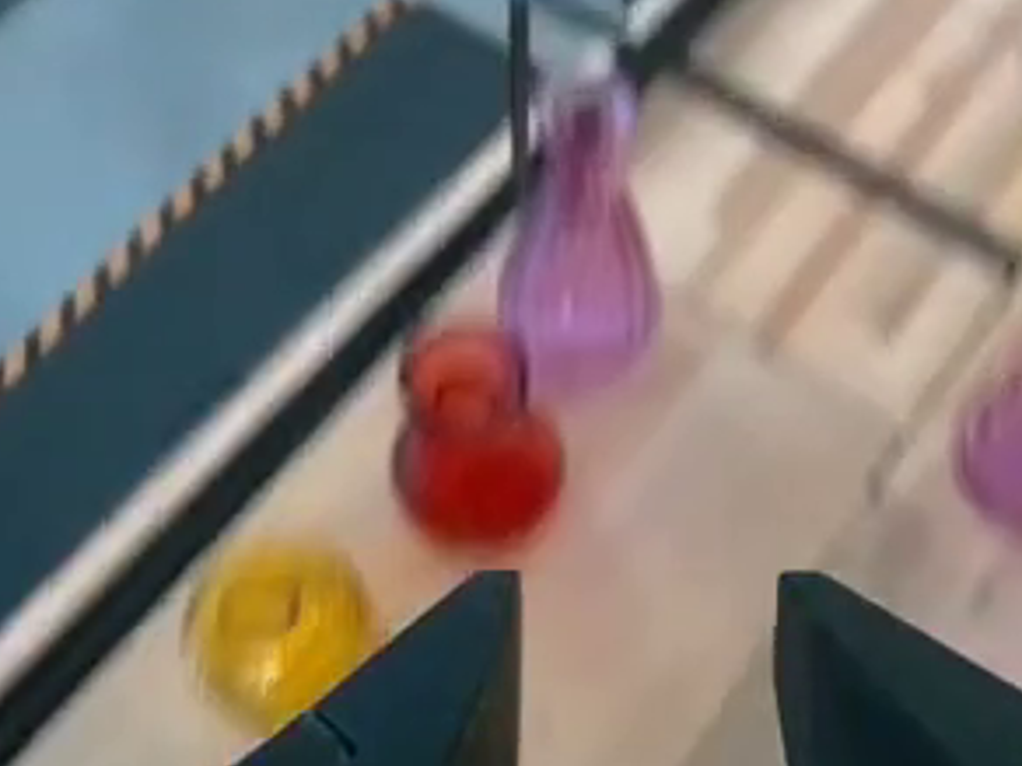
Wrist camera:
**width of the red vase at (477, 445) less than 100 millimeters? Return a boolean.**
true

**Getting the yellow vase at (285, 638) to the red vase at (477, 445) means moving it which way on screen, right or left?**
right

**In image coordinates, must the yellow vase at (285, 638) move up or down to reach the red vase at (477, 445)?**
up

